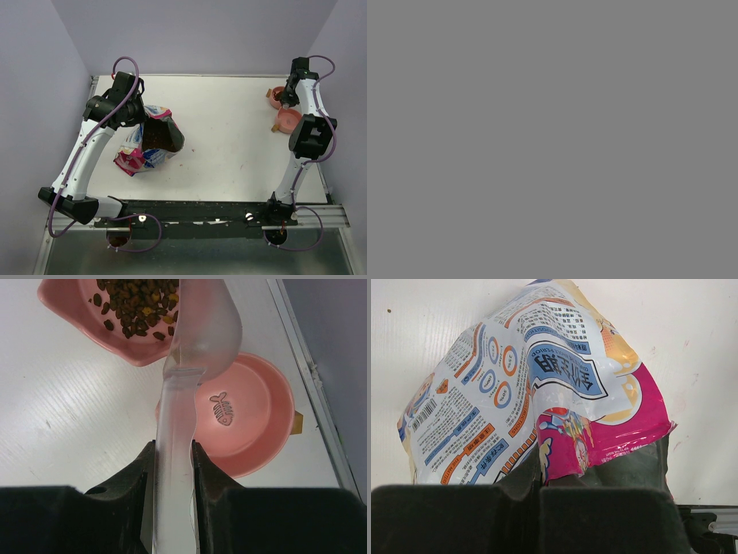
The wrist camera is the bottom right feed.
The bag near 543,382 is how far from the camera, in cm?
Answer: 13.0 cm.
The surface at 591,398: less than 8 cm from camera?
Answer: No.
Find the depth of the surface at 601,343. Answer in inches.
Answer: 7.4 in.
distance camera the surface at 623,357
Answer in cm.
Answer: 18.7 cm.
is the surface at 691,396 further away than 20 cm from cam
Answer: Yes.
